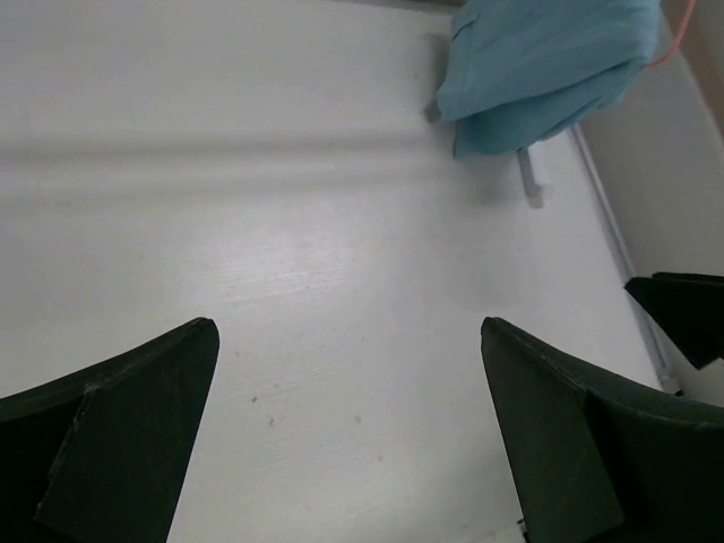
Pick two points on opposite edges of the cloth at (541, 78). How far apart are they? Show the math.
Real size ≈ 22.0 cm
Opposite edges: (446, 78), (634, 78)
Size in the image = 634 − 446 = 188 px
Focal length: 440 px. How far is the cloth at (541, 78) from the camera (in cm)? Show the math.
Depth = focal length × real size / size in the image = 440 × 22.0 / 188 = 51.5 cm
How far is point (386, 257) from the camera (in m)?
0.52
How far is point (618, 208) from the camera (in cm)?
73.6
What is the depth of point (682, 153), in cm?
65.1
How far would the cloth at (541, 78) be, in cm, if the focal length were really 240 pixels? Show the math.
Depth = focal length × real size / size in the image = 240 × 22.0 / 188 = 28.1 cm
